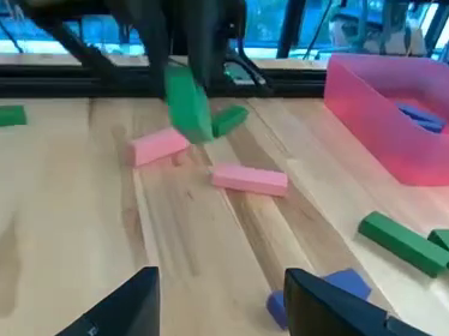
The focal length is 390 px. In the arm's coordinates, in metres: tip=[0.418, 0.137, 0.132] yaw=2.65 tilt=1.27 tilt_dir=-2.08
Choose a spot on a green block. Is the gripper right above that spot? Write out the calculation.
Green block: pixel (420, 252)
Spot straight below the gripper: below the image
Error right in the image ≈ 0.184 m
Error up in the image ≈ 0.162 m
Image right, in the arm's axes = (cos(yaw), sin(yaw)) = (cos(2.65), sin(2.65)) = (-0.882, 0.472)
Image up, in the arm's axes = (-sin(yaw), cos(yaw)) = (-0.472, -0.882)
Move = error right × image right + error up × image up = 0.184 × (-0.882, 0.472) + 0.162 × (-0.472, -0.882) = (-0.239, -0.056) m
New position = tip + move = (0.418, 0.137) + (-0.239, -0.056) = (0.179, 0.081) m
Length of the move = √((-0.239)² + (-0.056)²) = 0.245 m
Lined up (within 0.02 m)? 0.245 ≥ 0.02, so no
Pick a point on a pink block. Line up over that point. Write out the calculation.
Pink block: pixel (239, 178)
Spot straight below the gripper: below the image
Error right in the image ≈ 0.040 m
Error up in the image ≈ 0.254 m
Image right, in the arm's axes = (cos(yaw), sin(yaw)) = (cos(2.65), sin(2.65)) = (-0.882, 0.472)
Image up, in the arm's axes = (-sin(yaw), cos(yaw)) = (-0.472, -0.882)
Move = error right × image right + error up × image up = 0.040 × (-0.882, 0.472) + 0.254 × (-0.472, -0.882) = (-0.155, -0.205) m
New position = tip + move = (0.418, 0.137) + (-0.155, -0.205) = (0.263, -0.068) m
Length of the move = √((-0.155)² + (-0.205)²) = 0.257 m
Lined up to begin with (within 0.02 m)? 0.257 ≥ 0.02, so no
